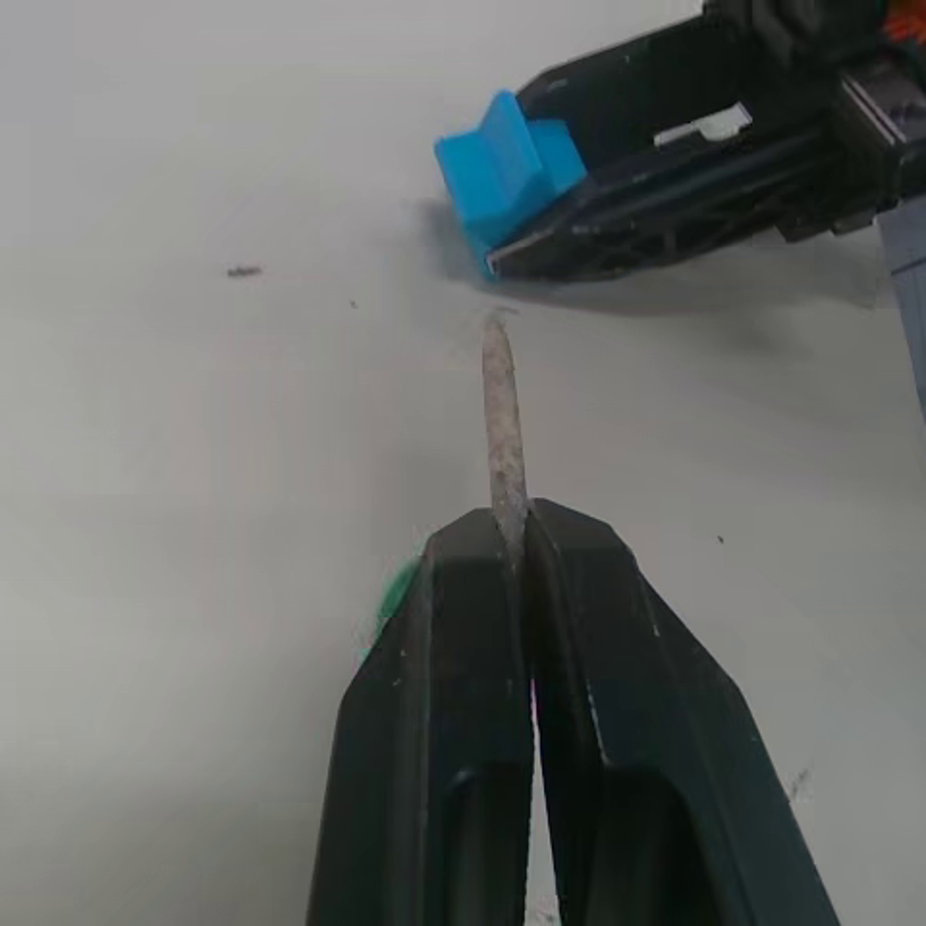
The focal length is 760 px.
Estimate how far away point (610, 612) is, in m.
0.07
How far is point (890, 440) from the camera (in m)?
0.18
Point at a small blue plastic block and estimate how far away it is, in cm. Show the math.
Location: (506, 168)
Edges: (458, 214), (547, 120)
Apparent size = √((547 − 458)² + (214 − 120)²) = 129 px
True size ≈ 2.9 cm
Distance = focal length × true size / apparent size = 760 × 2.9 / 129 = 17.1 cm
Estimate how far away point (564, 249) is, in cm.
16.3
